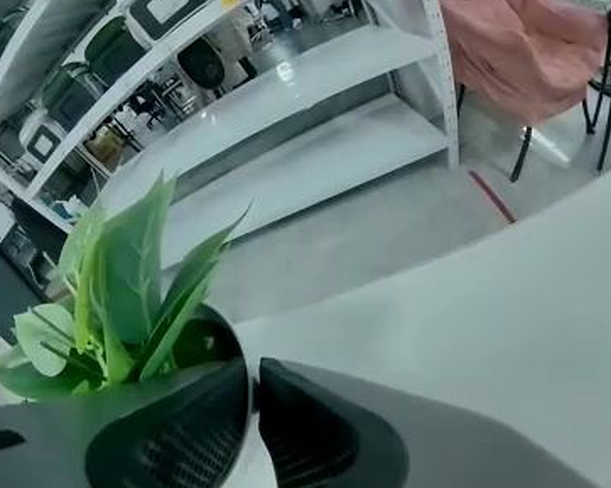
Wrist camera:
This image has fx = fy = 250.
Question: Let me know the depth of point (473, 328).
Answer: approx. 0.153 m

Question: Let me know the depth of point (422, 384).
Answer: approx. 0.147 m

Question: Let me know the depth of point (216, 171).
Answer: approx. 1.670 m

Question: Let me know the depth of point (402, 330).
Answer: approx. 0.171 m

Question: Let me know the depth of point (375, 257).
Answer: approx. 1.101 m

Question: Let me know the depth of point (463, 51).
Answer: approx. 0.860 m

Question: What is the depth value of point (333, 208)?
Answer: approx. 1.325 m

